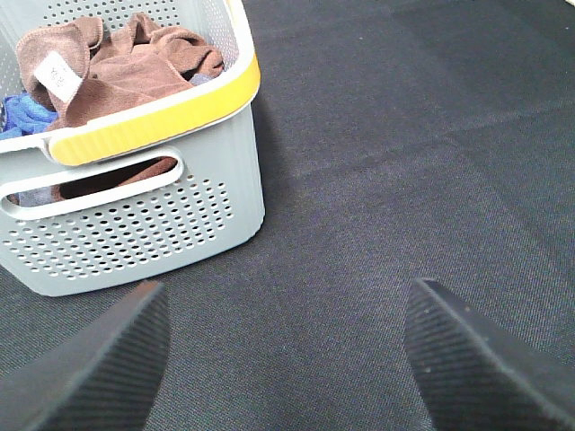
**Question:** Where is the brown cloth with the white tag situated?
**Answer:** The brown cloth with the white tag is inside the basket.

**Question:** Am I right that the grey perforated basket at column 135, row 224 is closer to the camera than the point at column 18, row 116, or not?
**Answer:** Yes

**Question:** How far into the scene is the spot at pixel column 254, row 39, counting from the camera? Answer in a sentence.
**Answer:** The distance between the lens and the spot at pixel column 254, row 39 is 68.4 cm.

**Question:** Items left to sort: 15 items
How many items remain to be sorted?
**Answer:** 15 items

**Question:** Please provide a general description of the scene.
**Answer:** A pale grey basket with a yellow section on its rim stands at the upper left and holds brown and blue cloths. It rests on a dark, textured surface that is otherwise largely empty. Two blurred dark shapes, apparently the gripper's fingers, extend into the lower part of the view.

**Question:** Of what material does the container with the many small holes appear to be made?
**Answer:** The container appears to be made of plastic.

